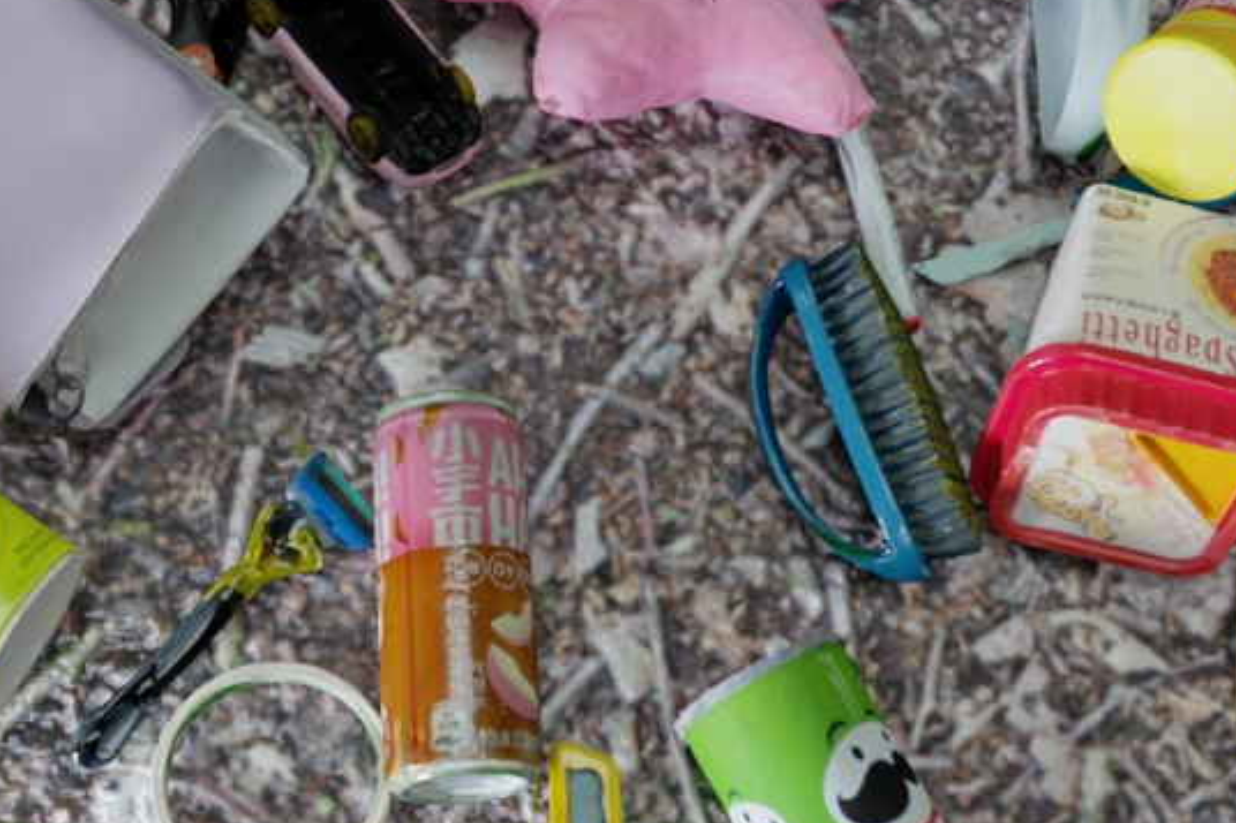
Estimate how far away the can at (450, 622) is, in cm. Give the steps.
Edges: (439, 391), (466, 804)
Physical size across the view ~ 15.4 cm
Size in pixels = sqrt((466 - 439)**2 + (804 - 391)**2) = 414 px
Focal length ~ 2120 px
Depth = focal length * physical size / size in pixels = 2120 * 15.4 / 414 = 78.9 cm
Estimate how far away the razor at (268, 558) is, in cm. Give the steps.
Edges: (354, 487), (79, 765)
Physical size across the view ~ 14.6 cm
Size in pixels = sqrt((354 - 79)**2 + (765 - 487)**2) = 391 px
Depth = focal length * physical size / size in pixels = 2120 * 14.6 / 391 = 79.2 cm
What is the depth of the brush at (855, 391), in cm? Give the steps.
Edges: (793, 258), (921, 580)
Physical size across the view ~ 13.9 cm
Size in pixels = sqrt((921 - 793)**2 + (580 - 258)**2) = 347 px
Depth = focal length * physical size / size in pixels = 2120 * 13.9 / 347 = 84.9 cm
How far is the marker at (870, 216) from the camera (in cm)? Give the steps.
Edges: (849, 128), (911, 333)
Physical size across the view ~ 9.2 cm
Size in pixels = sqrt((911 - 849)**2 + (333 - 128)**2) = 214 px
Depth = focal length * physical size / size in pixels = 2120 * 9.2 / 214 = 91.1 cm
